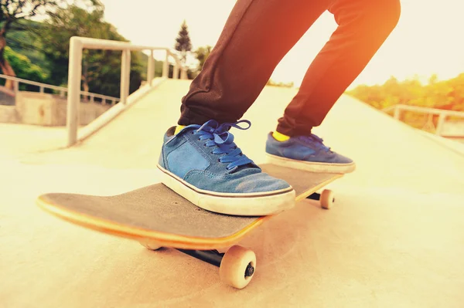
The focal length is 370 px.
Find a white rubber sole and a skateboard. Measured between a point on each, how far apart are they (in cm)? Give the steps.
White rubber sole: at (232, 199), depth ~ 54.4 cm
Skateboard: at (182, 219), depth ~ 51.1 cm
Difference across the image ~ 7.3 cm
Depth difference = 54.4 - 51.1 = 3.3 cm
Total distance = sqrt(difference across the image**2 + depth difference**2) = sqrt(7.3**2 + 3.3**2) = 8.0 cm
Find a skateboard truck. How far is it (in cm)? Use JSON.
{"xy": [226, 262], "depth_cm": 52.4}
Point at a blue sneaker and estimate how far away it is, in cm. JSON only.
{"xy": [220, 173], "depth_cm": 57.8}
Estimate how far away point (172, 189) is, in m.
0.65
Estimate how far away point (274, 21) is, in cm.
59.1
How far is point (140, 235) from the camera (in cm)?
41.4
